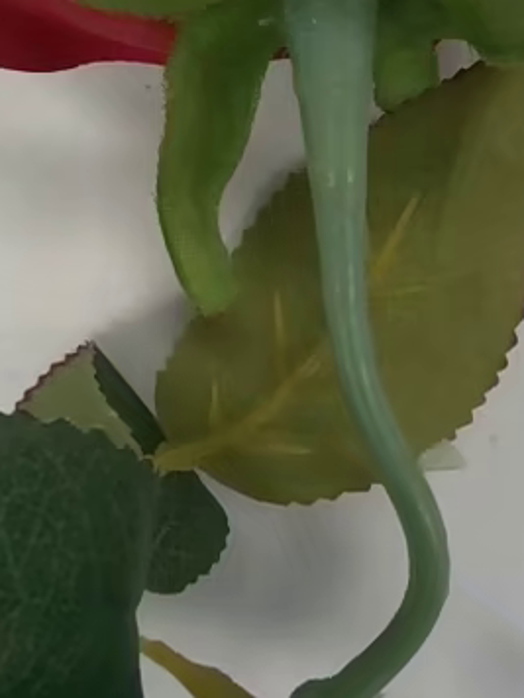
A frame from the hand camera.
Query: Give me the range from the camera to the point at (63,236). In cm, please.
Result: 11.9 centimeters
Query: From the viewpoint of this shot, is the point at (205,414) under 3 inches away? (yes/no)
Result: no
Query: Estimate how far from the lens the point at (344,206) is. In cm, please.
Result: 7.1 centimeters
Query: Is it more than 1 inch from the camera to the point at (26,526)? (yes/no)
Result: yes
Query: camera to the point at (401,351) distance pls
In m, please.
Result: 0.105 meters
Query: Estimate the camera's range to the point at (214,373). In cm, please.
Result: 11.2 centimeters
